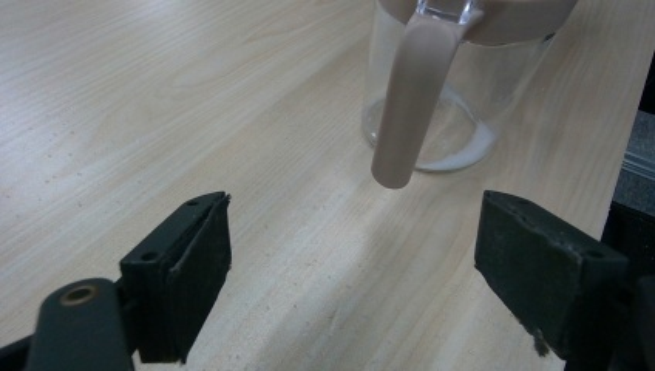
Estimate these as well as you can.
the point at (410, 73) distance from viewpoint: 11.1 centimetres
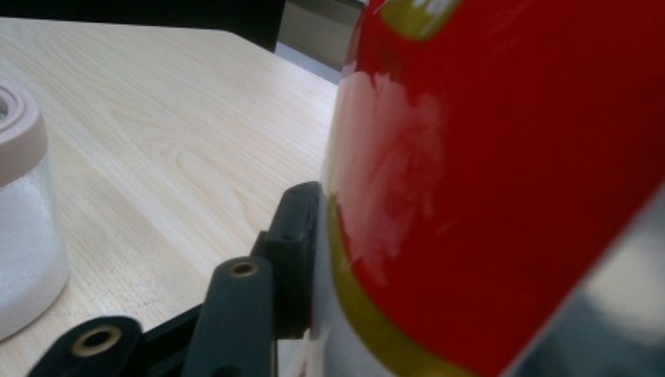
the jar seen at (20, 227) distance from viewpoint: 13.9 centimetres
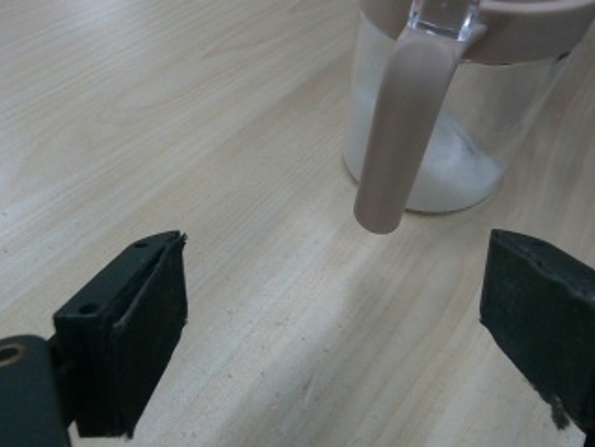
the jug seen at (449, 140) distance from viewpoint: 15.4 centimetres
